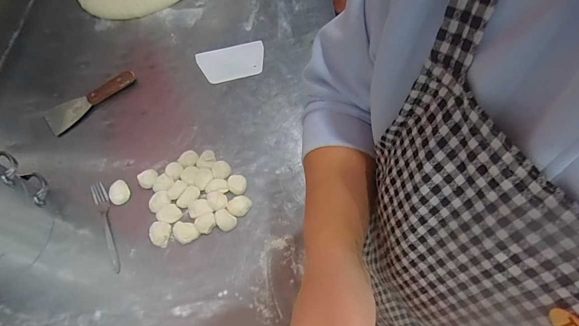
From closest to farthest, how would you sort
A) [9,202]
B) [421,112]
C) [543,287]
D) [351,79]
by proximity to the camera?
[543,287] < [421,112] < [351,79] < [9,202]

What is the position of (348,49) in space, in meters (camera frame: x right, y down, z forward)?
(0.054, -0.103, 0.305)

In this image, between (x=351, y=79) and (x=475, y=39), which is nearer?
(x=475, y=39)

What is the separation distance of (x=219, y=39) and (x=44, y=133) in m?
0.410

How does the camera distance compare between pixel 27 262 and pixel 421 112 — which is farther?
pixel 27 262

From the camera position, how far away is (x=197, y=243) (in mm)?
542

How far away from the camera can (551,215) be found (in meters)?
0.171

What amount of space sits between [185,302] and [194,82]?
43.7cm

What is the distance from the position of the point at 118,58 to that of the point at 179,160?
0.327 m

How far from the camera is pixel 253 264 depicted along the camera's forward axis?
525 millimetres

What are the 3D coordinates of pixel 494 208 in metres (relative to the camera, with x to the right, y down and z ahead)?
(0.120, 0.027, 0.197)

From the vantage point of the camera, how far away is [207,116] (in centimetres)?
66.3

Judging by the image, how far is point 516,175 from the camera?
18.1cm

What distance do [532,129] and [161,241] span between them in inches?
20.35

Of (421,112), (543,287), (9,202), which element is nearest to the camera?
(543,287)

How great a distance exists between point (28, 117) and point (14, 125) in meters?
0.030

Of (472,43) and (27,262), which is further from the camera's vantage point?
(27,262)

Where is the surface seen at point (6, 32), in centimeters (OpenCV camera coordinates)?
(-67.2, -30.9, 79.6)

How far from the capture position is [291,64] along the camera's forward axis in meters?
0.741

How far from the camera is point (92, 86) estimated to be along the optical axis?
71.6 cm

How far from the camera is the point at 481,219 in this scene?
204mm

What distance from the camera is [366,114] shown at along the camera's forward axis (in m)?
0.327

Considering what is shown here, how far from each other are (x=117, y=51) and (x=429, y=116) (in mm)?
760
